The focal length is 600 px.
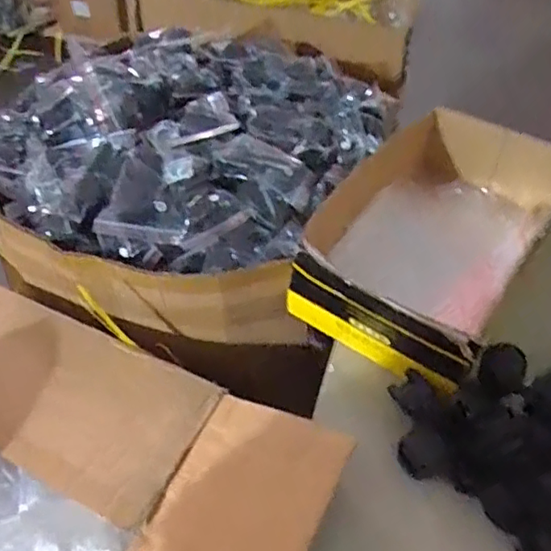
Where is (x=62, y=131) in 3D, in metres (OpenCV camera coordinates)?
(-0.269, -0.182, 0.764)

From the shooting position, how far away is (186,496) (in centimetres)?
55.5

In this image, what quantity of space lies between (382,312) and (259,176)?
0.756ft

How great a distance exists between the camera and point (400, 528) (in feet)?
1.648

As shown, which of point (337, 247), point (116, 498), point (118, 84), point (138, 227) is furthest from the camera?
point (118, 84)

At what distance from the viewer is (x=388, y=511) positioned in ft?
1.665

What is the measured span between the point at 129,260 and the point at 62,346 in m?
0.129

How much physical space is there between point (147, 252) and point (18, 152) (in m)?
0.277

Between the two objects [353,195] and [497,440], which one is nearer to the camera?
[497,440]

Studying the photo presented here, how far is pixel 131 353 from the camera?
2.198ft

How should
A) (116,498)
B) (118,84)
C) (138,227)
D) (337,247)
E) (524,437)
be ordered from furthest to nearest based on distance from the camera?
(118,84), (337,247), (138,227), (116,498), (524,437)

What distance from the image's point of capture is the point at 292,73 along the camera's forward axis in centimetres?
91.0

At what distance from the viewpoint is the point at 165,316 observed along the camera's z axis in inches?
28.02

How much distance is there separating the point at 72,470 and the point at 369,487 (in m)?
0.300

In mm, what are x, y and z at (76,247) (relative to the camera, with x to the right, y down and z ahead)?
(-234, -33, 709)

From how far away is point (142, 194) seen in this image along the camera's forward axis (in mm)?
689

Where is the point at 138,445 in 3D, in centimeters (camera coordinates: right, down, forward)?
(-14.0, 17.3, 61.2)

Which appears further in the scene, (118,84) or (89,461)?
(118,84)

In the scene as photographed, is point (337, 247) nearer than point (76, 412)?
No

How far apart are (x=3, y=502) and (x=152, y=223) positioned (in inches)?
12.73

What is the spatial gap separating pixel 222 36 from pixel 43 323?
1.699 ft

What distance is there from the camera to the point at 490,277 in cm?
63.3

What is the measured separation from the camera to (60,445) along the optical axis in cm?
61.4
